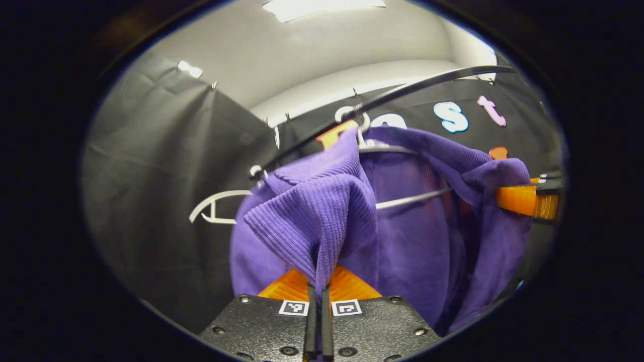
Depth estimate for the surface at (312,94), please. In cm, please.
about 171.6 centimeters

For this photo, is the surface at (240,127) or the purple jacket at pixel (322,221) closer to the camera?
the purple jacket at pixel (322,221)

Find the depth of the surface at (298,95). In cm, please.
about 179.8 centimeters

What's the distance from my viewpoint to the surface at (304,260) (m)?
about 0.094 meters

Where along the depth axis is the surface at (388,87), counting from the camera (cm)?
about 82.2 centimeters

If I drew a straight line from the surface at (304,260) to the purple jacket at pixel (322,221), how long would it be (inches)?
about 1.3 inches

